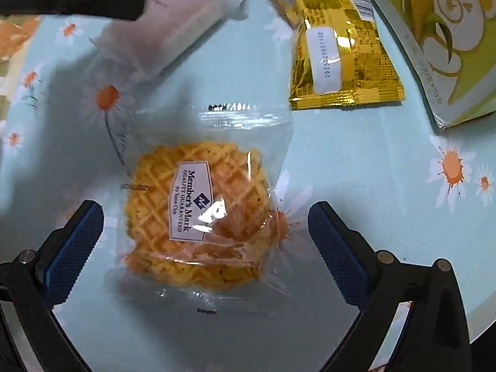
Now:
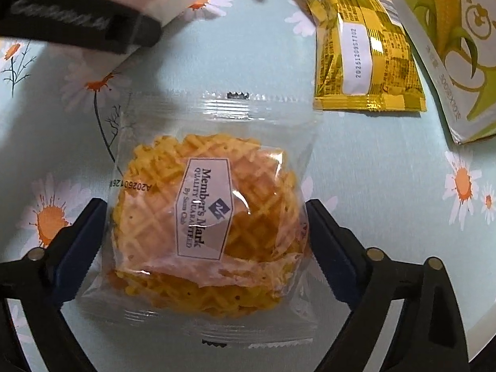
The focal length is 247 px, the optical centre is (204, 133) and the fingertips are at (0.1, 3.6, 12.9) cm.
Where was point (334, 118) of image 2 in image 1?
[310, 116]
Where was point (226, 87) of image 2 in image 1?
[209, 100]
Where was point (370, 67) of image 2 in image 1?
[339, 66]
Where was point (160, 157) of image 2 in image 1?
[158, 163]
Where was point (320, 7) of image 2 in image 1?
[293, 13]
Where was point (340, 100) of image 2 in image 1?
[313, 99]
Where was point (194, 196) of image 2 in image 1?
[182, 192]
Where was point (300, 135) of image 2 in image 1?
[274, 135]
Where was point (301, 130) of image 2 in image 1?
[275, 131]
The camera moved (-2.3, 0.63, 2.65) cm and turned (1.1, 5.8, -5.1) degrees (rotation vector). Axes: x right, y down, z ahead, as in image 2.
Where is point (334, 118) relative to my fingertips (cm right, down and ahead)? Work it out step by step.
Match in image 1: (310, 116)
Lens distortion: too large to triangulate
Depth ≈ 13.1 cm
Right of the camera ≈ 7.7 cm
Down from the camera ≈ -0.9 cm
From the fingertips = (right, down, depth) − fingertips = (7.7, -0.9, 13.1) − (0.1, 3.6, 12.9) = (7.6, -4.5, 0.2) cm
Would closing now pinch that exact spot? no
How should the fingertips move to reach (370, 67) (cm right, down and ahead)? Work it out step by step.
Match in image 1: (339, 66)
Lens distortion: too large to triangulate
Depth ≈ 11.6 cm
Right of the camera ≈ 9.7 cm
Down from the camera ≈ -3.9 cm
From the fingertips = (right, down, depth) − fingertips = (9.7, -3.9, 11.6) − (0.1, 3.6, 12.9) = (9.6, -7.5, -1.3) cm
Would closing now pinch that exact spot? no
